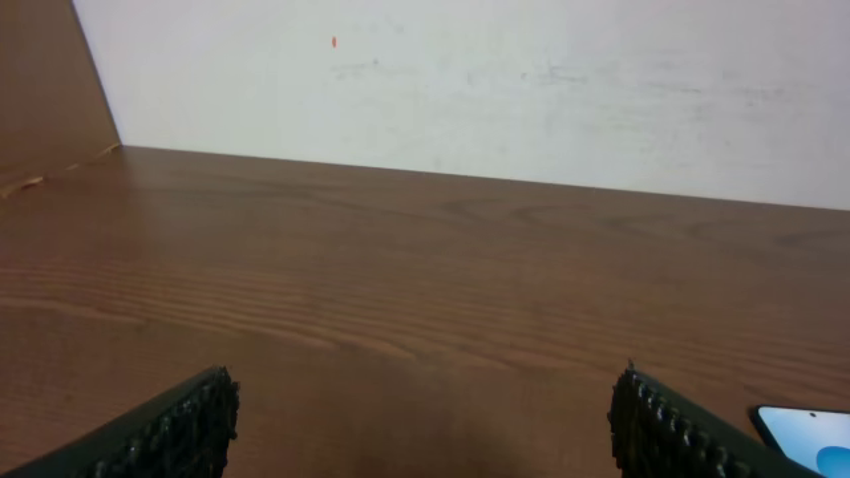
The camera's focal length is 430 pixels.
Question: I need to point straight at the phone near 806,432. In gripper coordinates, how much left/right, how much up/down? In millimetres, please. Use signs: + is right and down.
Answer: 239, 156

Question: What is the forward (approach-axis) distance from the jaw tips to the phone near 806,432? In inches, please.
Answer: 4.7

